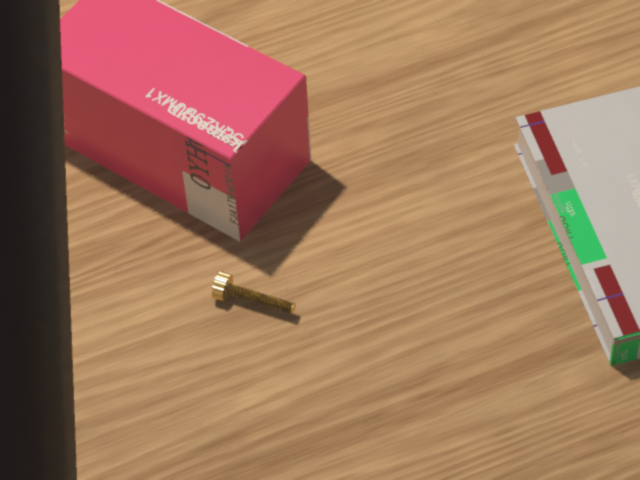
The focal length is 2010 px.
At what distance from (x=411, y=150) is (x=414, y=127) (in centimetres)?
1.6

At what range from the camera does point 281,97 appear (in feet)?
3.345

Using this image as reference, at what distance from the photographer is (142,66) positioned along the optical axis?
3.395 ft

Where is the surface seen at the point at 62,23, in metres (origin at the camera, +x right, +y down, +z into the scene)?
(-0.135, -0.114, 1.054)

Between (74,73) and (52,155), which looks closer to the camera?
(52,155)

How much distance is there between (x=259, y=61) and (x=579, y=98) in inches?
7.41

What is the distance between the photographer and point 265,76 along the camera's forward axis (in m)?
1.028

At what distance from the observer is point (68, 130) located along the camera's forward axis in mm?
1082

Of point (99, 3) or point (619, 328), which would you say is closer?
point (619, 328)

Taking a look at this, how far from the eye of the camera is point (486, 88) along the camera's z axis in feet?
3.645

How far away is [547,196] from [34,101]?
1.641ft

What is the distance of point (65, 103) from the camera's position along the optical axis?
1.062m

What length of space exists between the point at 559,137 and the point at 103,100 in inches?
9.44

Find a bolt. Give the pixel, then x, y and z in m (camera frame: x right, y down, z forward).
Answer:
(229,288), at (-0.046, 0.025, 1.027)

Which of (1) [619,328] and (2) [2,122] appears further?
(1) [619,328]

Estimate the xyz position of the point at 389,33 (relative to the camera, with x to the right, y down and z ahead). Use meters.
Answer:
(0.039, -0.117, 1.137)

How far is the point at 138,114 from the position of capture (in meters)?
1.022

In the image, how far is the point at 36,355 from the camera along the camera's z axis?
66.4 centimetres
